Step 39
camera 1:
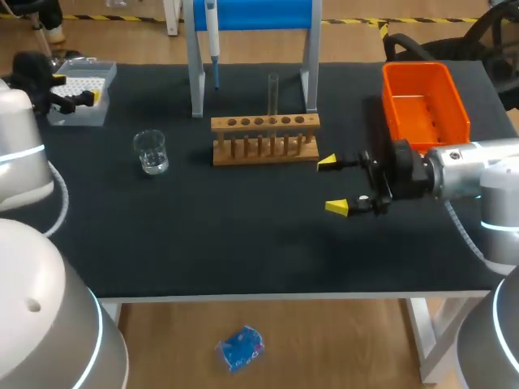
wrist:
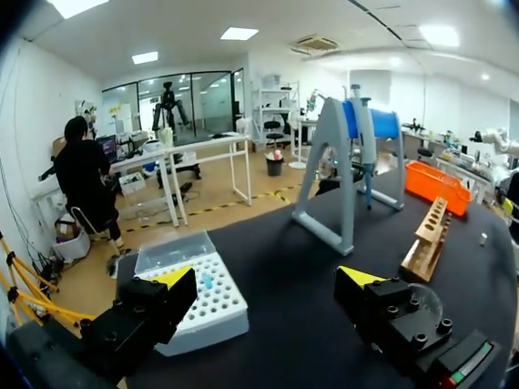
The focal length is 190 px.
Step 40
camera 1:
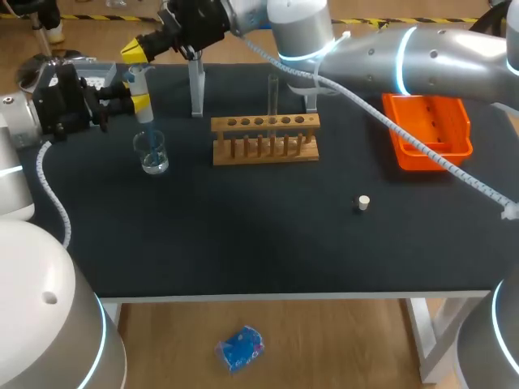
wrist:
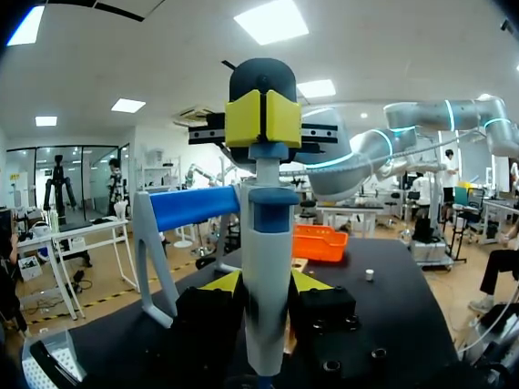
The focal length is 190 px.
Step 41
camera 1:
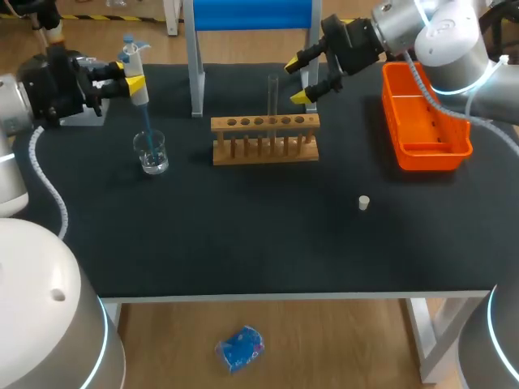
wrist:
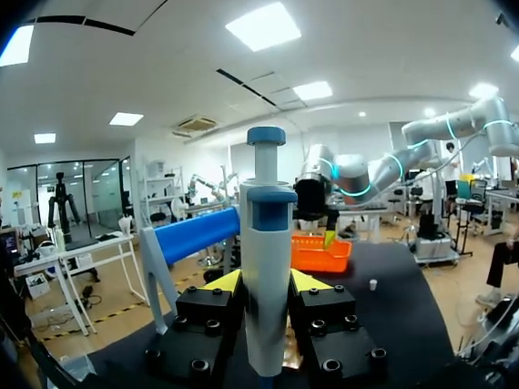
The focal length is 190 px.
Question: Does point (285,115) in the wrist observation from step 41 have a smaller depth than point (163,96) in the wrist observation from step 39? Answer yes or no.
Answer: no

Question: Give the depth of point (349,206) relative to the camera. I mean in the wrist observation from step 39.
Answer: 0.30 metres

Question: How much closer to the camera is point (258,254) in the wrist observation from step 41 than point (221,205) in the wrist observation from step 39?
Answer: 2.04 metres

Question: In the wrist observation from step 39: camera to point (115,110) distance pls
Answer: 3.84 metres

